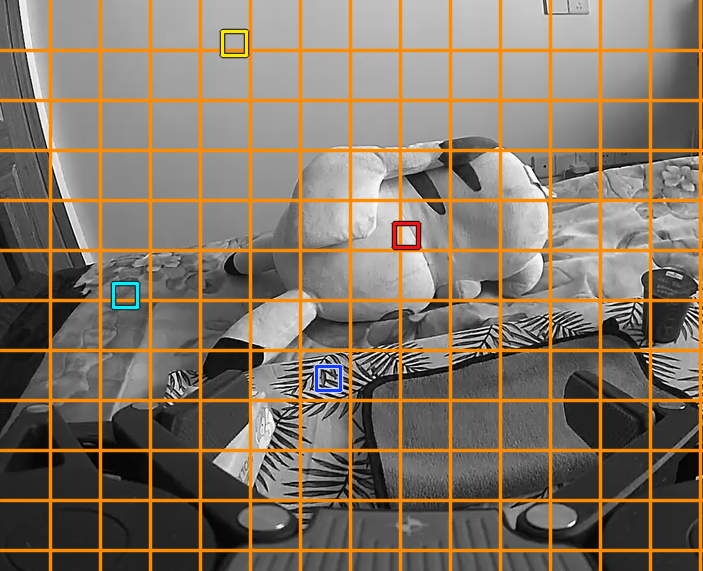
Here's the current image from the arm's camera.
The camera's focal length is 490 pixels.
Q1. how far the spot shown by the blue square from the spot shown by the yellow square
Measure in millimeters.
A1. About 1307 mm.

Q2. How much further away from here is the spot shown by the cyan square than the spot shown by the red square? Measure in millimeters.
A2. About 154 mm.

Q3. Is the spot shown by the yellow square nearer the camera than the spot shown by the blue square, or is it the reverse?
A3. The spot shown by the blue square.

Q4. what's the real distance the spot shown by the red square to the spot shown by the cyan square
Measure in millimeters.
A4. About 499 mm.

